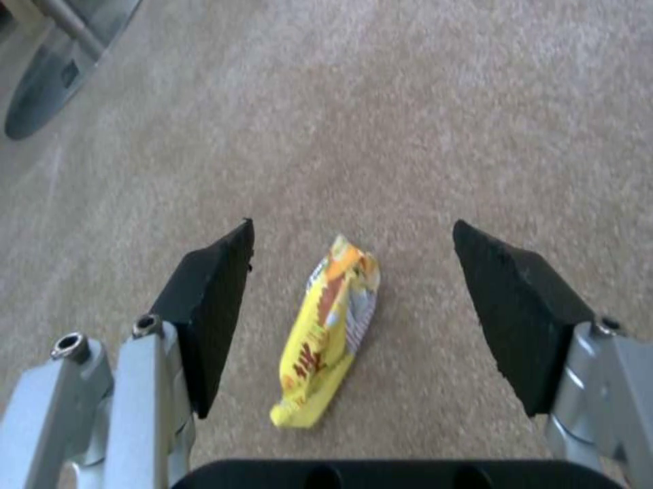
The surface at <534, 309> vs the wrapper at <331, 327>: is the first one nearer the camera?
Yes
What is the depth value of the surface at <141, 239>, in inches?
16.1 in
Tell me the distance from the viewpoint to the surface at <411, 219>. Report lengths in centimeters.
25.6 cm
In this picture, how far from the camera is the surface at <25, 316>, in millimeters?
472 mm
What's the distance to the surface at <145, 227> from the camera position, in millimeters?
416 mm
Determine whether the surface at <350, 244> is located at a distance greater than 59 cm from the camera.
No
